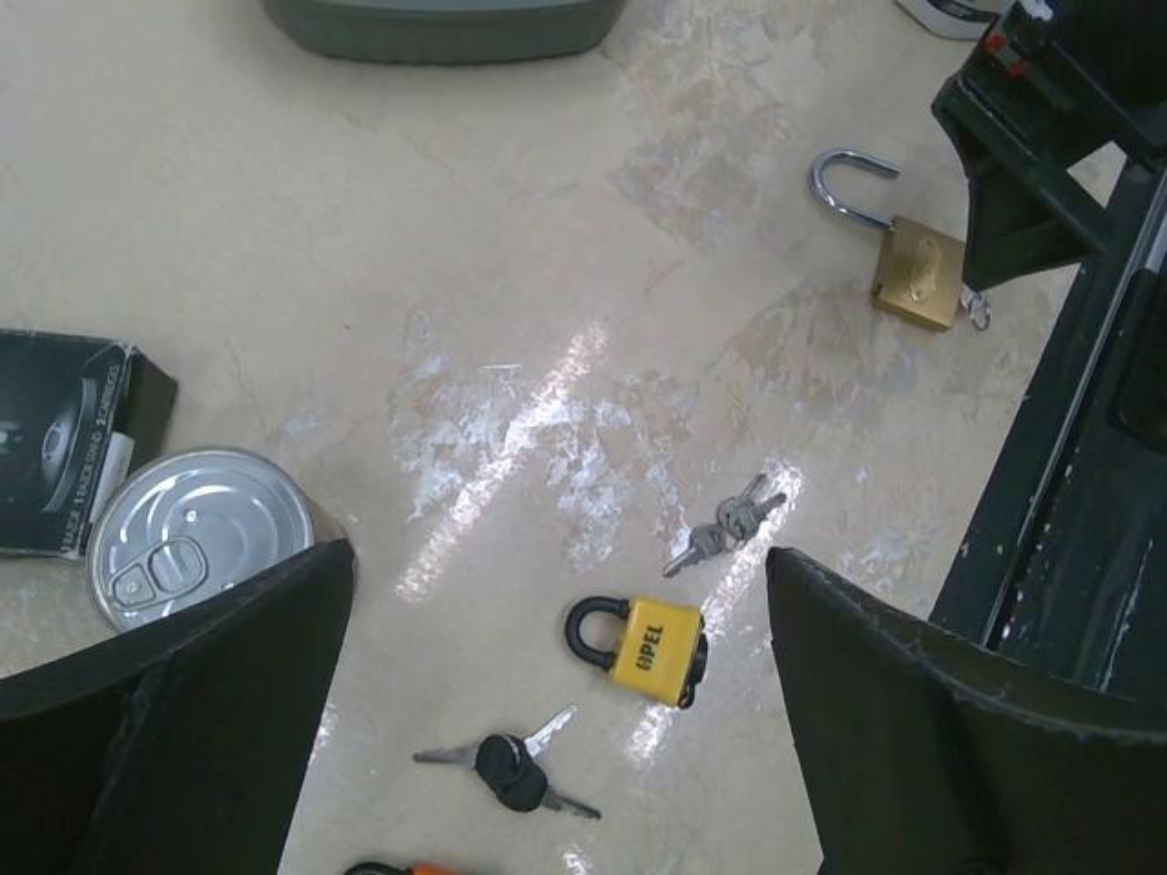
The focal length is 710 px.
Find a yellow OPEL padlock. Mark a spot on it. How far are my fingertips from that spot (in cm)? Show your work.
Where the fingertips would meet: at (555, 560), depth: about 14.8 cm
Yellow OPEL padlock: at (659, 660), depth: about 33.9 cm
Ahead = object depth - fingertip depth = 33.9 - 14.8 = 19.1 cm
Right of the fingertips: about 3.9 cm
Down from the fingertips: about 8.0 cm
Distance = sqrt(ahead^2 + right^2 + down^2) = sqrt(19.1^2 + 3.9^2 + 8.0^2) = 21.1 cm
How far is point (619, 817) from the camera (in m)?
0.343
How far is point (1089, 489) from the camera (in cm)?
43.2
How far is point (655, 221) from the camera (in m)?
0.439
